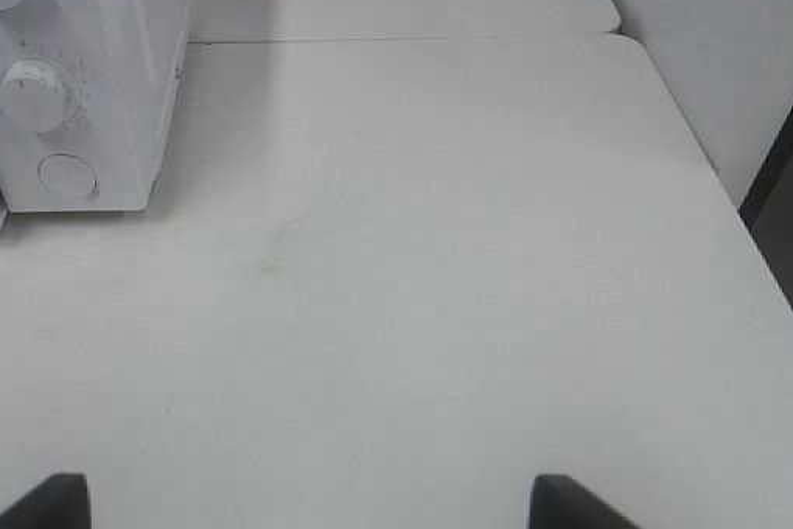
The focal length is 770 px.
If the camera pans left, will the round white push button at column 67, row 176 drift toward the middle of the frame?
yes
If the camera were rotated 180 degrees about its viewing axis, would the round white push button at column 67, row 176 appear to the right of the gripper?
yes
